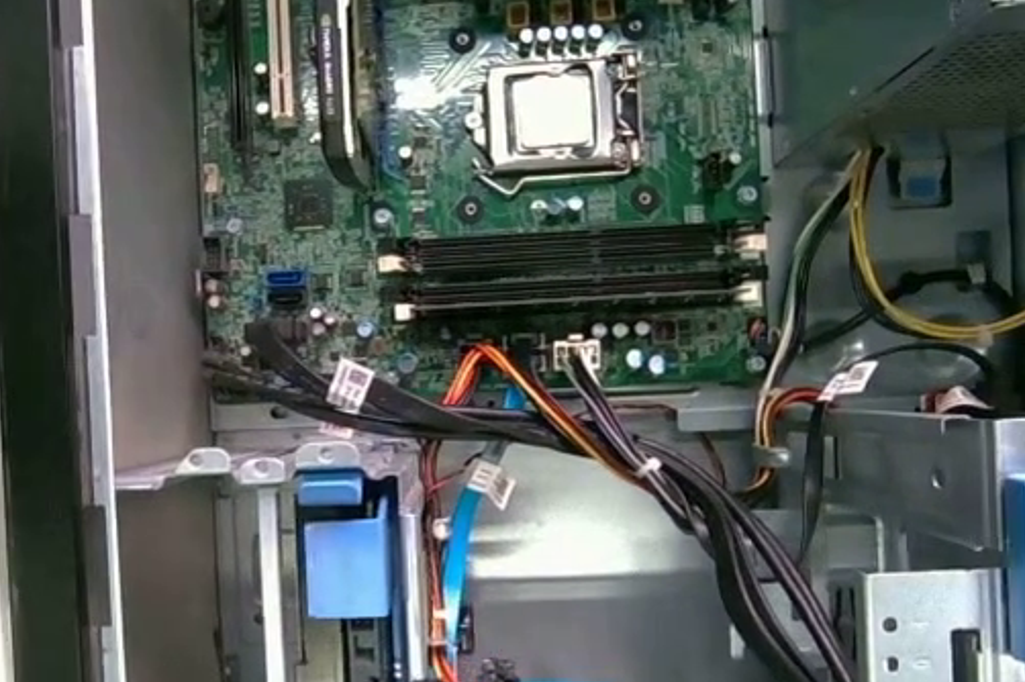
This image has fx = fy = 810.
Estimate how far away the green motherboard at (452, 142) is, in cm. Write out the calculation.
True size ≈ 24.3 cm
Edges: (201, 149), (756, 134)
Size in pixels = √((756 − 201)² + (149 − 134)²) = 555 px
Depth = focal length × true size / size in pixels = 810 × 24.3 / 555 = 35.5 cm
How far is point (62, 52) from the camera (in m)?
0.208
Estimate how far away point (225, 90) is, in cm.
36.0
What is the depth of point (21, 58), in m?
0.205
